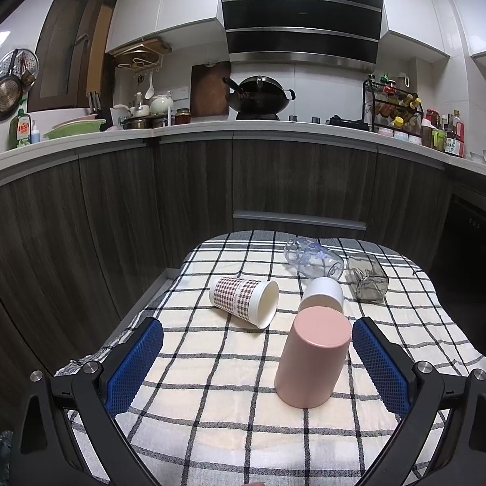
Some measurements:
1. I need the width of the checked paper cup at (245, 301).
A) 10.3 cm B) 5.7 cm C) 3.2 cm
B
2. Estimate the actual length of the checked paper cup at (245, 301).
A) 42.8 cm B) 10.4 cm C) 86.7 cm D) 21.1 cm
B
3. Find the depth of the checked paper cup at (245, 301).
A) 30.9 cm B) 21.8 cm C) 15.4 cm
A
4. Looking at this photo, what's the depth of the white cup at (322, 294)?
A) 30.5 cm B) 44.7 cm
A
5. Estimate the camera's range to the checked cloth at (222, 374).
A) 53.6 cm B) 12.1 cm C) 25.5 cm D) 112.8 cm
C
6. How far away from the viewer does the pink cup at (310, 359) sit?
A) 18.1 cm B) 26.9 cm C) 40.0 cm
A
